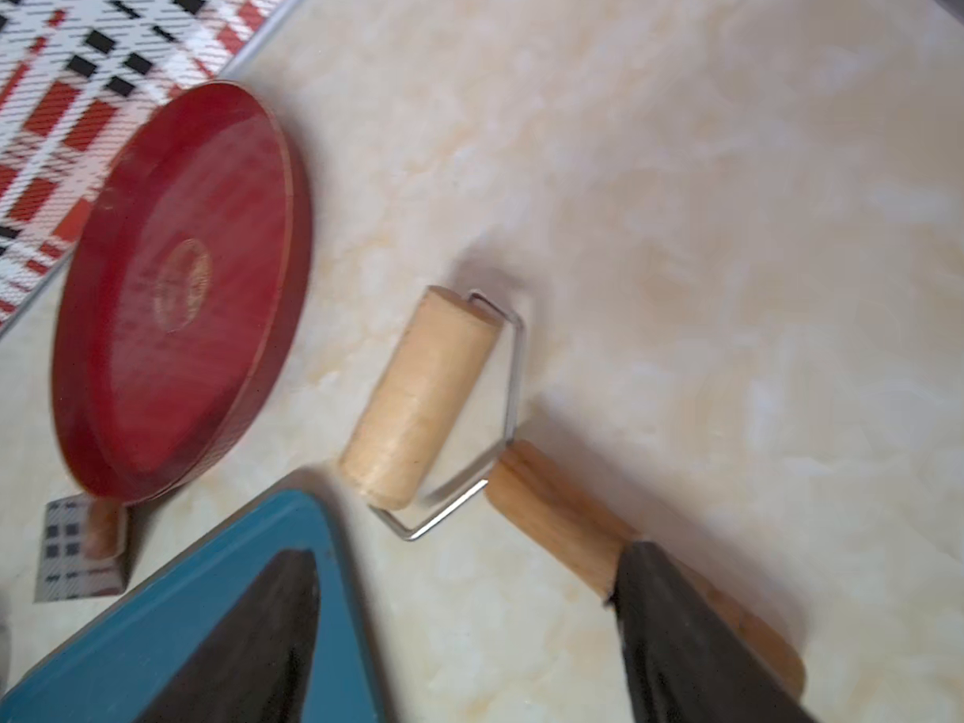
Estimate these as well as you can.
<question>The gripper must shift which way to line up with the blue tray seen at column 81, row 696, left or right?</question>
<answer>left</answer>
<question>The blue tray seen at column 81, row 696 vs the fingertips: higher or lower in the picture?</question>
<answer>lower</answer>
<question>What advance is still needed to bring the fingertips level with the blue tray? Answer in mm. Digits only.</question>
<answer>146</answer>
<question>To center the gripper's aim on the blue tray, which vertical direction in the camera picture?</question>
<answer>down</answer>
